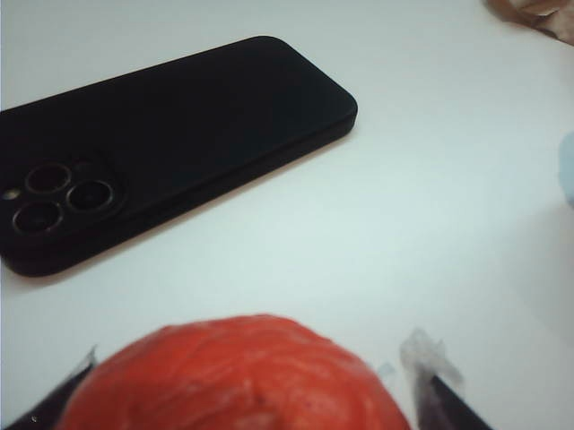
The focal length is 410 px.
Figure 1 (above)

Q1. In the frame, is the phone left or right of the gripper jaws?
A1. Left.

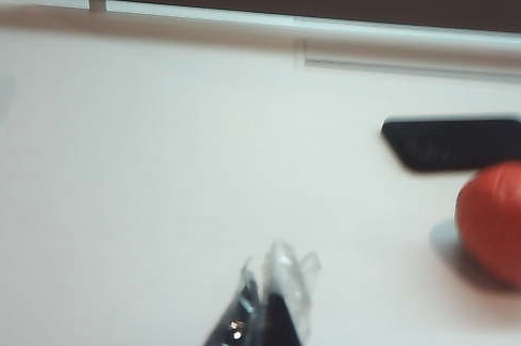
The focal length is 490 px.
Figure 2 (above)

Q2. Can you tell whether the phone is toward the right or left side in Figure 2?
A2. Right.

